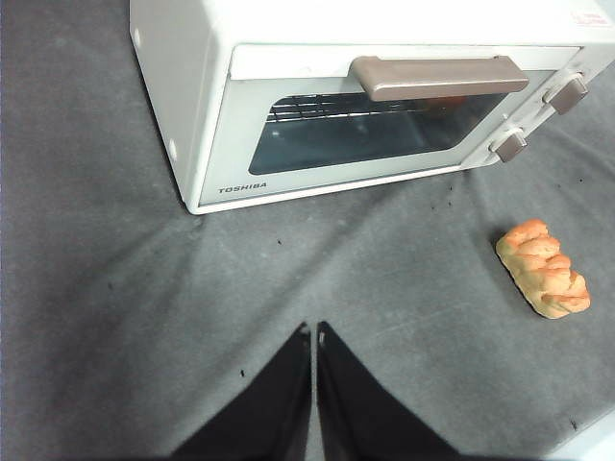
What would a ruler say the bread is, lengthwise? About 102 mm.
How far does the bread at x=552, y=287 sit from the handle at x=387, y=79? About 305 mm.
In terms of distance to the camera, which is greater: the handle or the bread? The bread.
